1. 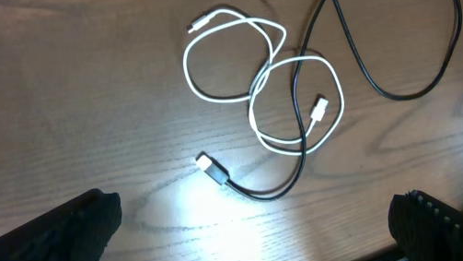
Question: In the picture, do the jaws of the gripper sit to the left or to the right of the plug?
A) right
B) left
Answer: B)

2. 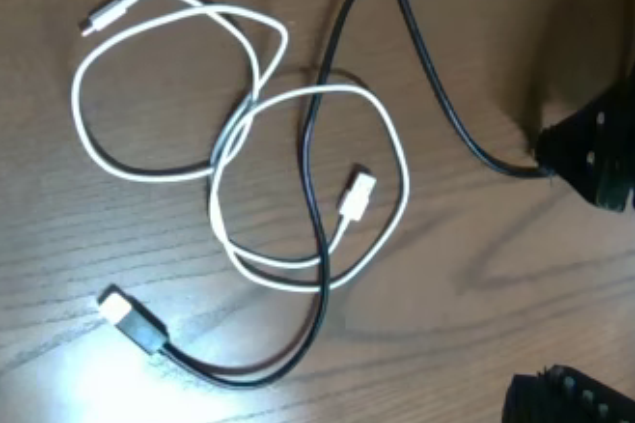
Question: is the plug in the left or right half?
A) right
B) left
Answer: B)

